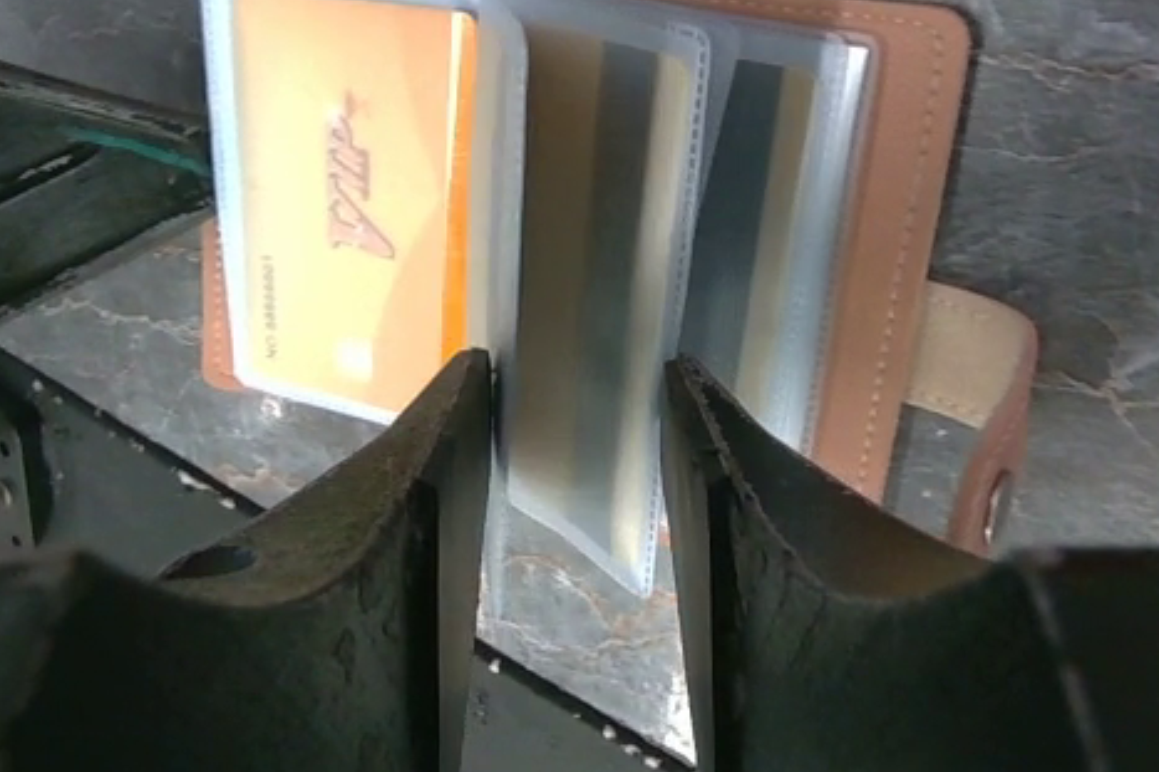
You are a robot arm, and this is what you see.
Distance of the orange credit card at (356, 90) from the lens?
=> 18.9 cm from the camera.
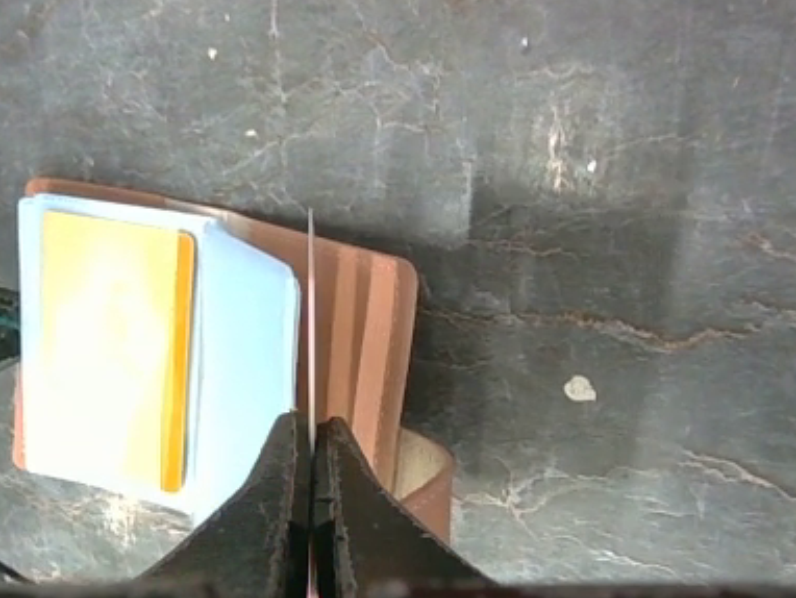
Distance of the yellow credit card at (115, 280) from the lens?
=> 25.0 cm from the camera.
